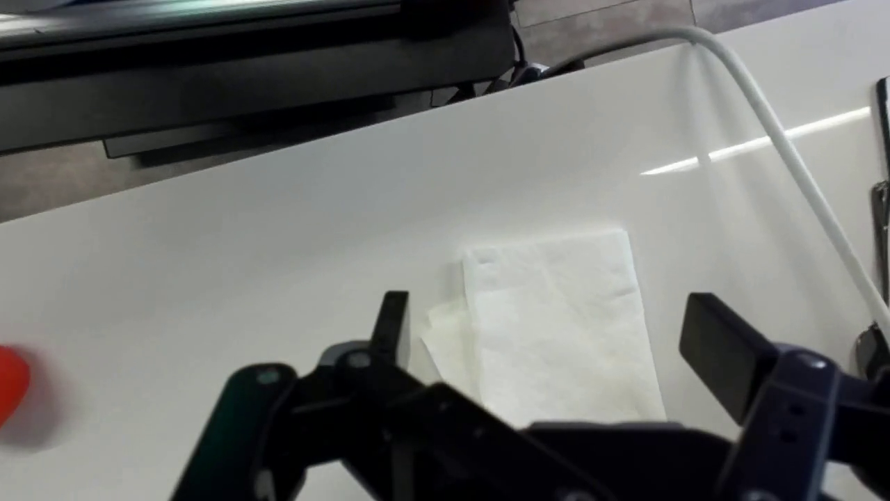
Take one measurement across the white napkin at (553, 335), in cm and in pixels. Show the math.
Actual size ≈ 12.4 cm
Endpoints: (476, 347), (644, 323)
Apparent size = √((644 − 476)² + (347 − 323)²) = 170 px
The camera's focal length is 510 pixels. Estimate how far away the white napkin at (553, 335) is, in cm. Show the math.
Distance from the camera = focal length × actual size / apparent size = 510 × 12.4 / 170 = 37.2 cm
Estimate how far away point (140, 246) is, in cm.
31.2
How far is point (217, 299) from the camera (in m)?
0.324
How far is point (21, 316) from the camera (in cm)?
30.4
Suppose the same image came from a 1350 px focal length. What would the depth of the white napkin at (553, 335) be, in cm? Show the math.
Distance from the camera = focal length × actual size / apparent size = 1350 × 12.4 / 170 = 98.5 cm
